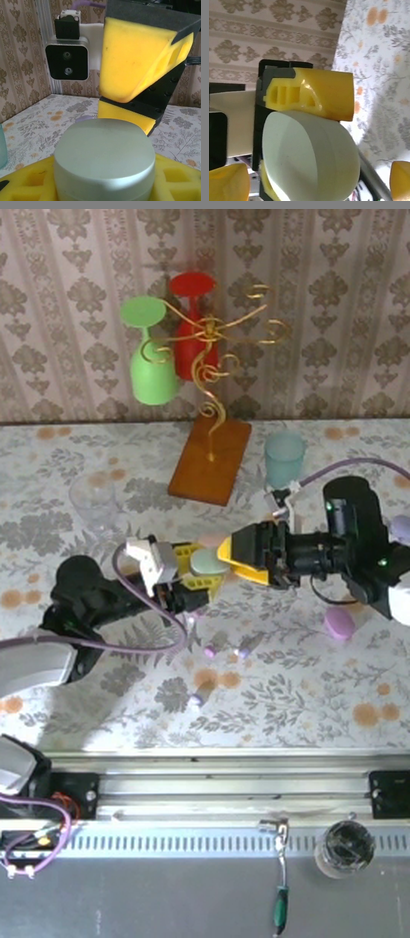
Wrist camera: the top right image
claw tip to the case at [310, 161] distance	0.010 m.
